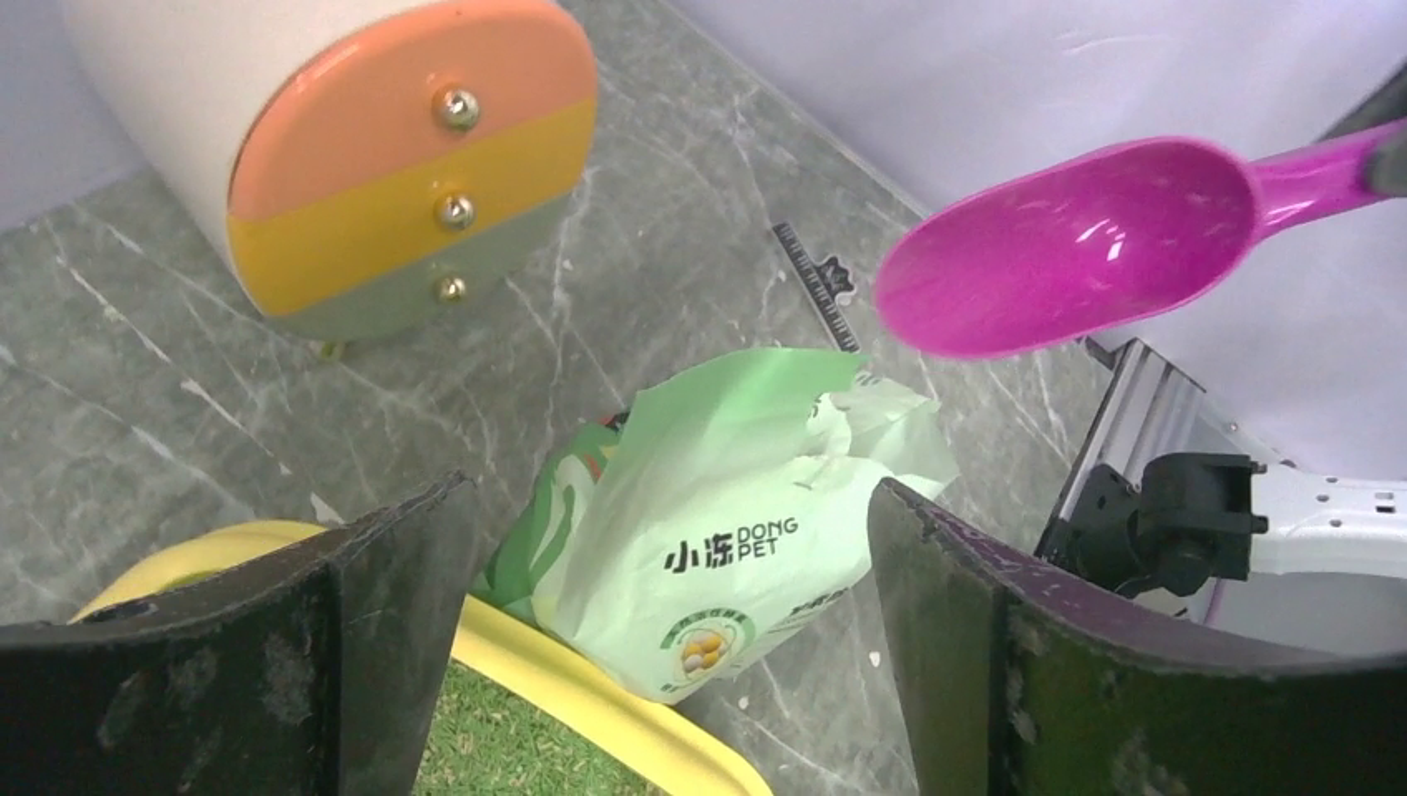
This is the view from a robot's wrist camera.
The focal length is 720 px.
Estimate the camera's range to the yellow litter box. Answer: 34.1 centimeters.
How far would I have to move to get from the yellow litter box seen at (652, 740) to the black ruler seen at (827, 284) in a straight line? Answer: 43.7 centimeters.
